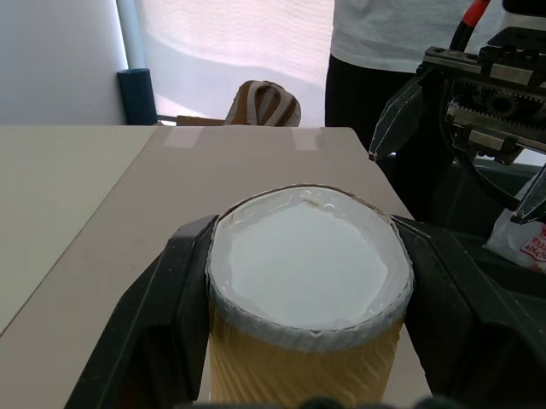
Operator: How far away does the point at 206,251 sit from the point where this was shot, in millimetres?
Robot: About 83 mm.
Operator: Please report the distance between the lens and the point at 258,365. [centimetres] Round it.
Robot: About 7 cm.
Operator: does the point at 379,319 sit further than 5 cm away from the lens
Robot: Yep.
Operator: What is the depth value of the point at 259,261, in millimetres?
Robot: About 82 mm.
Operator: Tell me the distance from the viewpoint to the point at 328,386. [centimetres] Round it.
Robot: About 7 cm.
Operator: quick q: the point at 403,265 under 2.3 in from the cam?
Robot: Nope.
